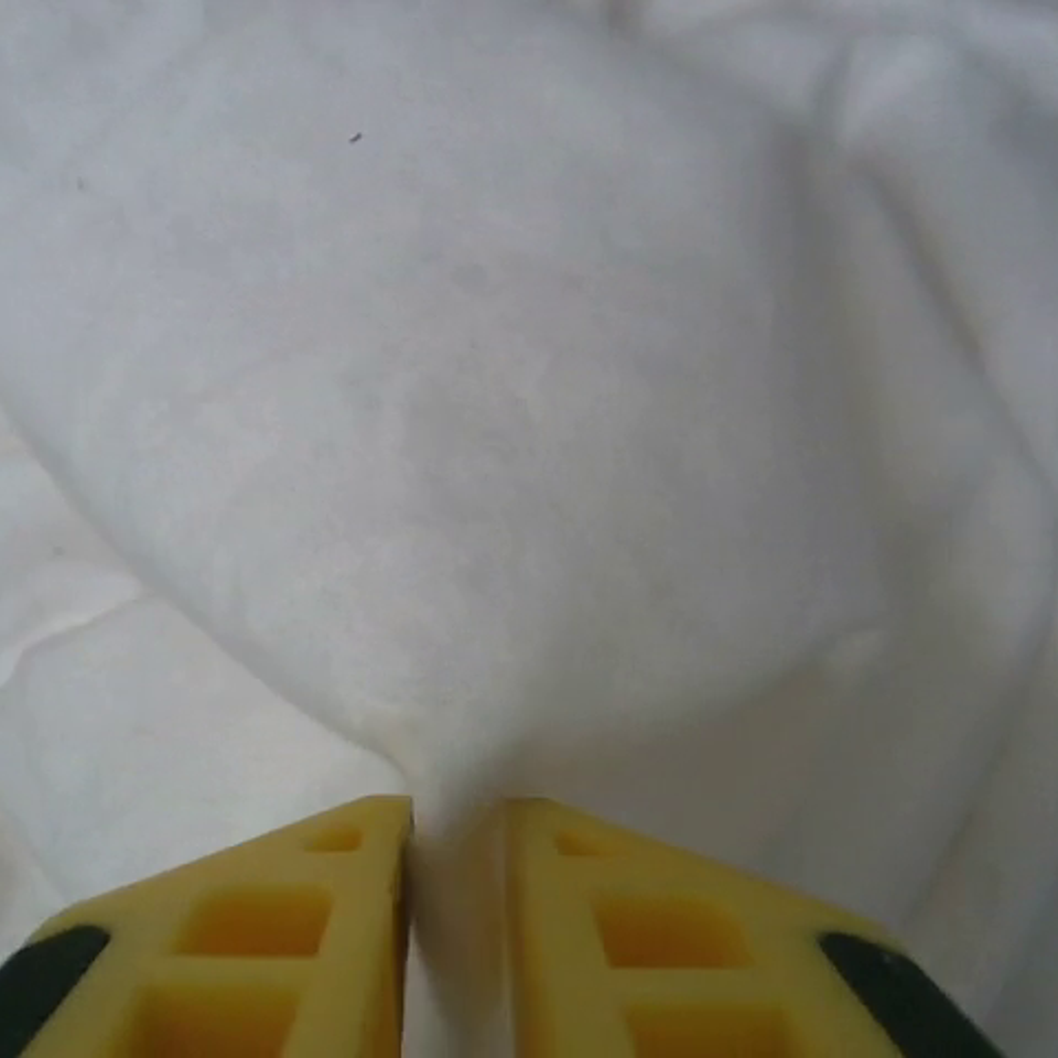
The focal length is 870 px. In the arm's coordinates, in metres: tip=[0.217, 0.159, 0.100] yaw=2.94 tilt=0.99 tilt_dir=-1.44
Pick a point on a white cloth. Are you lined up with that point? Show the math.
White cloth: at (446, 402)
Where the gripper would land if it went straight down: (462, 838)
Offset right in the image ≈ 0.002 m
Offset up in the image ≈ 0.051 m
Image right, in the arm's axes = (cos(yaw), sin(yaw)) = (cos(2.94), sin(2.94)) = (-0.980, 0.200)
Image up, in the arm's axes = (-sin(yaw), cos(yaw)) = (-0.200, -0.980)
Move = offset right · image right + offset up · image up = 0.002 · (-0.980, 0.200) + 0.051 · (-0.200, -0.980) = (-0.012, -0.050) m
New position = tip + move = (0.217, 0.159) + (-0.012, -0.050) = (0.205, 0.109) m
Distance to move = √((-0.012)² + (-0.050)²) = 0.051 m
Lined up (within 0.02 m)? 0.051 ≥ 0.02, so no
